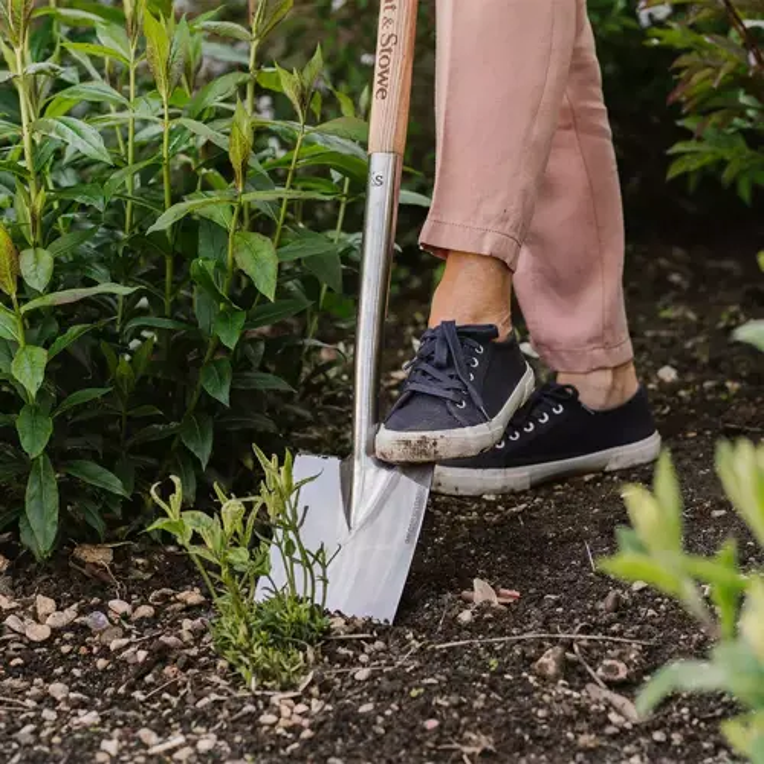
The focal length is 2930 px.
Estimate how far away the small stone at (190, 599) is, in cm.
311.5
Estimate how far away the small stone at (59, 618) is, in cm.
307.4
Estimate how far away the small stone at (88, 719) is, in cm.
288.7
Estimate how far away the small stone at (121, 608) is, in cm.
310.0
